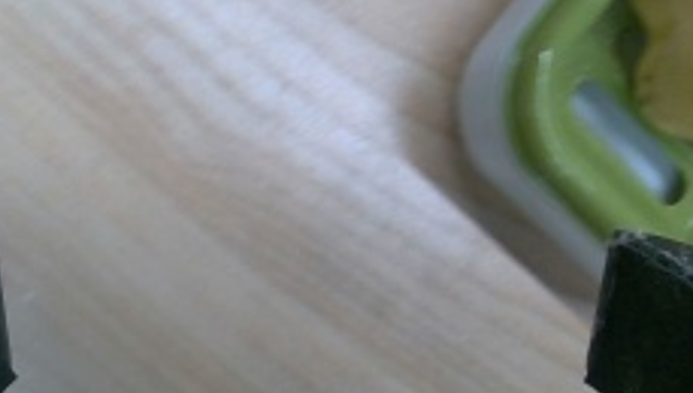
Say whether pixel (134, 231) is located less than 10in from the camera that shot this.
Yes.
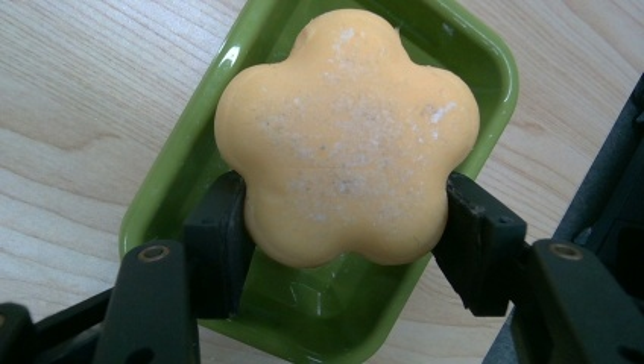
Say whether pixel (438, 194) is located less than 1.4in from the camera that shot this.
No.
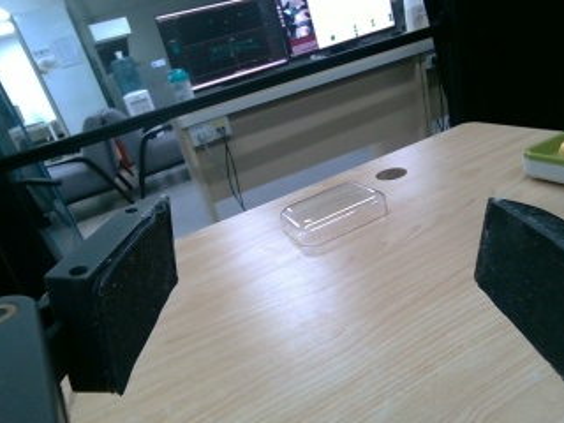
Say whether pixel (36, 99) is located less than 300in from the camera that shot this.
Yes.
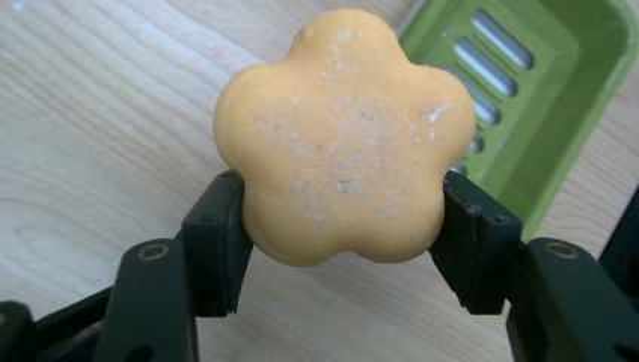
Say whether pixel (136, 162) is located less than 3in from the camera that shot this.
No.
